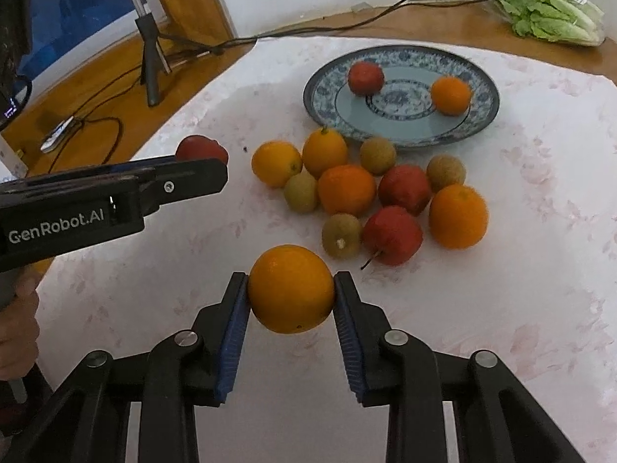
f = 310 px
Test: the red fruit at (392,232) width greater than 0.012 m? Answer yes or no. -> yes
Depth to the red fruit at (392,232), please. Report lengths in m. -> 0.148 m
Between the blue-patterned plate at (401,114) and the red fruit at (392,232), how far is it? Report lengths in m. -> 0.130 m
